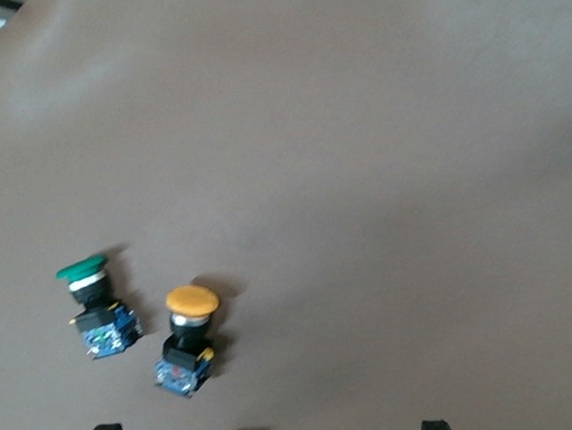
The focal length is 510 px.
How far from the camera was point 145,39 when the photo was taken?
373mm

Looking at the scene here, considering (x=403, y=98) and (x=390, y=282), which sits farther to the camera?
(x=390, y=282)

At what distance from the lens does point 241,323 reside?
0.388 metres

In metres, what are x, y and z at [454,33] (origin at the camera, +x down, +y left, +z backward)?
(-0.110, -0.102, -0.308)

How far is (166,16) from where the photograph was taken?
0.364 metres

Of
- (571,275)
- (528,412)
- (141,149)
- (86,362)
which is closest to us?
(571,275)

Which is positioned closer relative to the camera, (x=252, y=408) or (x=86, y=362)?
(x=252, y=408)

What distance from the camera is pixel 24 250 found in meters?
0.442

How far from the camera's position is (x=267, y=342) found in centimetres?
38.4

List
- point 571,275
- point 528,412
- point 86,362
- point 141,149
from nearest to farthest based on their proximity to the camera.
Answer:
point 571,275 < point 528,412 < point 141,149 < point 86,362

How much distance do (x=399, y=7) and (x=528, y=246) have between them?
170mm

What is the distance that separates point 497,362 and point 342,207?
0.150 m

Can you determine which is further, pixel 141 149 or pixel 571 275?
pixel 141 149

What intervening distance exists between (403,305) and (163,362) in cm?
18.6

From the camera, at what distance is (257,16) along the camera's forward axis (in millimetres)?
344

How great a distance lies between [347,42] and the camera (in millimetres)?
328

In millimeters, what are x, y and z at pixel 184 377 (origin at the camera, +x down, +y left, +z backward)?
(123, 77, -378)

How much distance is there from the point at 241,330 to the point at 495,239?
19.8 centimetres

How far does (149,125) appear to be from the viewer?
384 mm

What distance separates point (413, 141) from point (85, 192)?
10.21 inches

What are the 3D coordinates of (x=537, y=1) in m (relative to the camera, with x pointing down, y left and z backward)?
(-0.123, -0.145, -0.291)

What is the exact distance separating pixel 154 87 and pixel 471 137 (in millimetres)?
225

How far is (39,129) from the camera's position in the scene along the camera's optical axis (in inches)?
16.32
